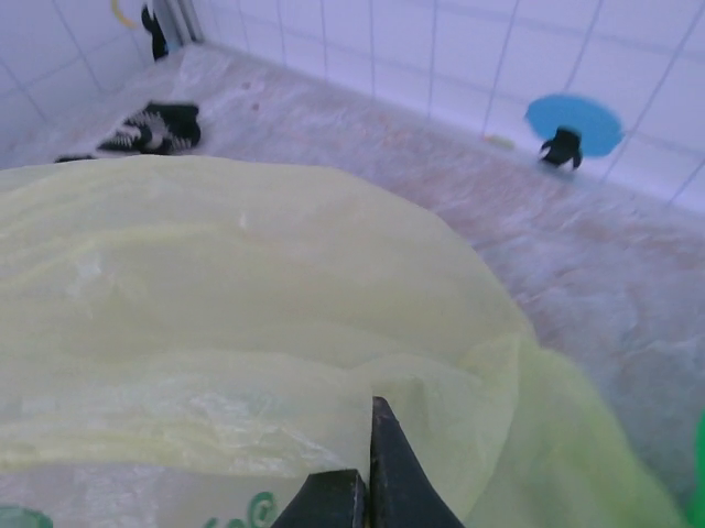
Of the surface at 487,145 and the surface at 180,184, which sits deeper in the scene?
(1) the surface at 180,184 (2) the surface at 487,145
Answer:
(2)
distance from the surface at 122,55 to the surface at 560,427?
(1) 107.0 in (2) 210.4 in (3) 27.7 in (4) 54.4 in
Answer:
(3)
If I'm looking through this camera, how far away is the surface at 510,372?
(1) 4.2 in (2) 6.7 in (3) 2.6 in (4) 10.7 in
Answer:
(4)
Between the surface at 423,64 and the surface at 560,427, which is further from where the shot was taken?
(1) the surface at 560,427 (2) the surface at 423,64
Answer:
(2)
